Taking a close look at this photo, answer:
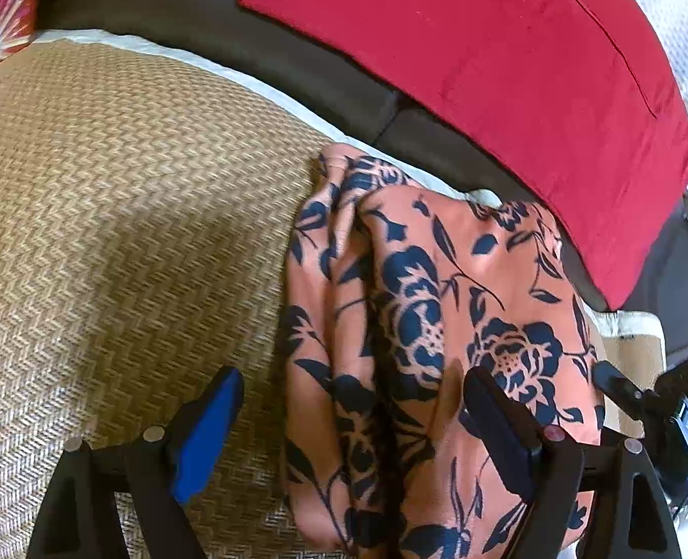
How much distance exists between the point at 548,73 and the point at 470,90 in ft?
0.441

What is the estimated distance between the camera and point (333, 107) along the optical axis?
0.370 meters

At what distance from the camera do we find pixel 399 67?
324mm

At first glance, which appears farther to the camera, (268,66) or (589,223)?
(589,223)

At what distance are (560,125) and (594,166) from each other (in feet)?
0.367

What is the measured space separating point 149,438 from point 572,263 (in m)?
0.672

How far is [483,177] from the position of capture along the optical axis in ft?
1.416

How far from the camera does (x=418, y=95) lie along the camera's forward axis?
35.0 centimetres

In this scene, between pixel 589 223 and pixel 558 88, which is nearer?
pixel 558 88

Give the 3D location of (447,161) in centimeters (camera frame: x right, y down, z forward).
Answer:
(15.2, -17.4, 41.9)

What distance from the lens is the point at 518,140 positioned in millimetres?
376

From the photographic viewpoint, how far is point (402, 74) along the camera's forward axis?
13.02 inches

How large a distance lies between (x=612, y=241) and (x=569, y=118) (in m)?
0.310

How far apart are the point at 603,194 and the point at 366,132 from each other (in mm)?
446

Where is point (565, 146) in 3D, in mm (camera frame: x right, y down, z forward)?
(347, -210, 368)

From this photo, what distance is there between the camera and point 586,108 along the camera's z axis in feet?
1.060

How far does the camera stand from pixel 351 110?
0.374 m

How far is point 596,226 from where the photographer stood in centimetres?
45.7

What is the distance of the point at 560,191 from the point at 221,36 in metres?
0.559

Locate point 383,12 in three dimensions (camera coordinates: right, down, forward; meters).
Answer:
(0.045, -0.320, 0.272)
